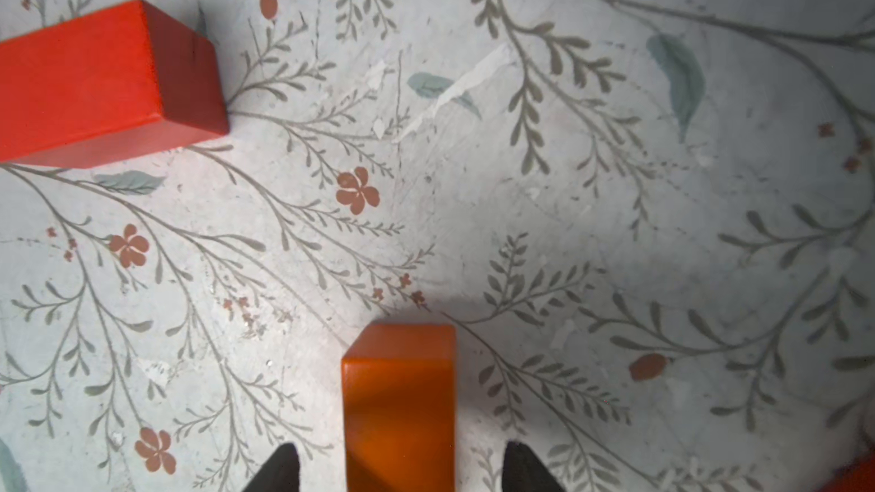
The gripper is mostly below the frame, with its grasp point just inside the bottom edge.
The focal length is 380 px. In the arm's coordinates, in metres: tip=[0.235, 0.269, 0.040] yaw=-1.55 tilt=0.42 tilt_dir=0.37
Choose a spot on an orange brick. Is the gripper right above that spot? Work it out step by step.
Orange brick: pixel (401, 452)
Going straight down, the gripper lands at: (410, 460)
Offset right in the picture ≈ -0.002 m
Offset up in the picture ≈ 0.002 m
Picture right, in the arm's axes = (cos(yaw), sin(yaw)) = (cos(-1.55), sin(-1.55)) = (0.021, -1.000)
Picture up, in the arm's axes = (-sin(yaw), cos(yaw)) = (1.000, 0.021)
Move = offset right × picture right + offset up × picture up = -0.002 × (0.021, -1.000) + 0.002 × (1.000, 0.021) = (0.002, 0.002) m
Goal = tip + move = (0.235, 0.269) + (0.002, 0.002) = (0.237, 0.271) m
Length of the move = √(0.002² + 0.002²) = 0.003 m
Lined up (within 0.02 m)? 0.003 < 0.02, so yes
